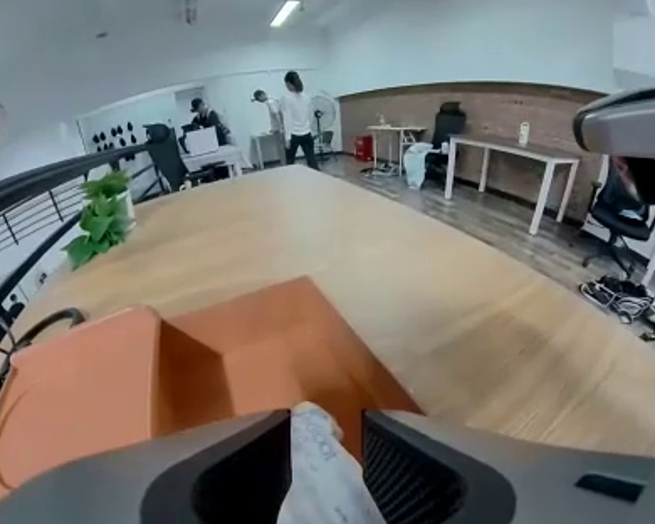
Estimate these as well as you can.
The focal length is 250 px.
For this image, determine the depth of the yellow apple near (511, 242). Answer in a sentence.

I can't spot any yellow apple.

How far are the box near (251, 351) and the spot at (328, 429) from each other? Tell me briefly.

Estimated: 10.5 centimeters.

Is the spot at (170, 207) further back in the scene than the spot at (444, 143)? (yes/no)

no

Give me the depth of the spot at (375, 150). Tell me briefly.

About 466.4 centimeters from the camera.

